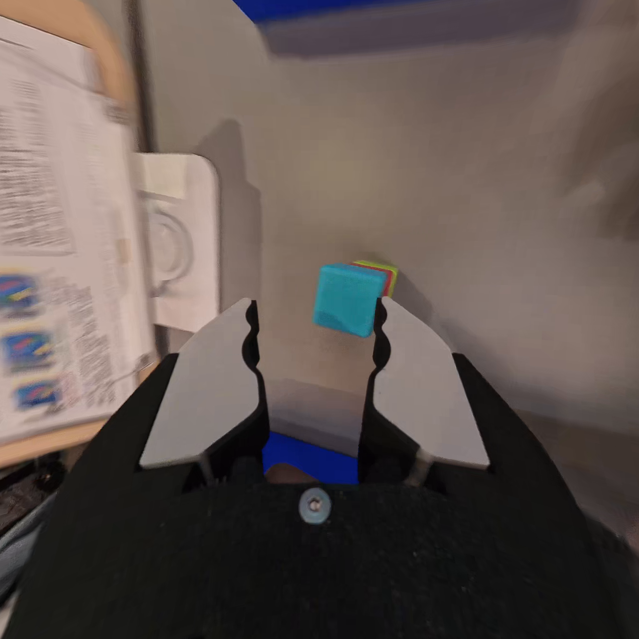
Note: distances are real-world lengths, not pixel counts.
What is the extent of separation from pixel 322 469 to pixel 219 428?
0.30 m

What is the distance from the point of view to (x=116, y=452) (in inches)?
2.41

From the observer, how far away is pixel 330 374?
1.097ft

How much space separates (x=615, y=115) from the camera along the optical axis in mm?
201

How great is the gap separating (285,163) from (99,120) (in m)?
0.16

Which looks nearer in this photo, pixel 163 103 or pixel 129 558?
pixel 129 558

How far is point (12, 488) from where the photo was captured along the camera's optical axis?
7.221 feet

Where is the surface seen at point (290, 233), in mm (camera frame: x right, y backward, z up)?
(-34, -307, 99)

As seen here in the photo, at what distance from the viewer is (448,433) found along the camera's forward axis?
6.5 centimetres

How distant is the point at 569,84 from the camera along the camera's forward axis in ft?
0.67

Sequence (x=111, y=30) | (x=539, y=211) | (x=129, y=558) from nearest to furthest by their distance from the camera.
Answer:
(x=129, y=558) < (x=539, y=211) < (x=111, y=30)

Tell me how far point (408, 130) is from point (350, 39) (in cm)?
9.6

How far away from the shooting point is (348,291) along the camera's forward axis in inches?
6.80

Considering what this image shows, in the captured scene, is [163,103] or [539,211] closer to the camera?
[539,211]

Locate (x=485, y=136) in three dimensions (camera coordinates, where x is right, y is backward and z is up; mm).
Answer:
(142, -229, 156)

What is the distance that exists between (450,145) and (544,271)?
0.14 meters

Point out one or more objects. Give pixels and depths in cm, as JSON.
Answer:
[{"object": "teal cube", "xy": [347, 304], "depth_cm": 17.5}]

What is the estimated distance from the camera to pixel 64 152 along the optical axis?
187mm
